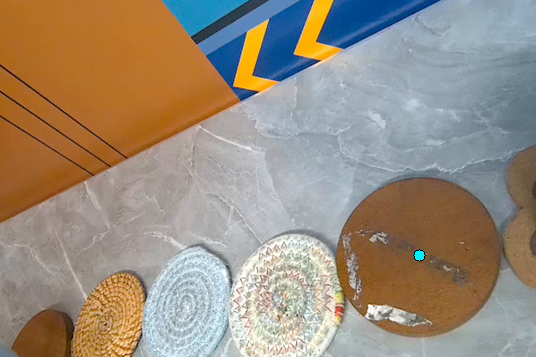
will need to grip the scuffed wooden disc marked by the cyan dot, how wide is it ~10.8 centimeters.
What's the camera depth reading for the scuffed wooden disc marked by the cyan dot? ~25.9 centimeters.
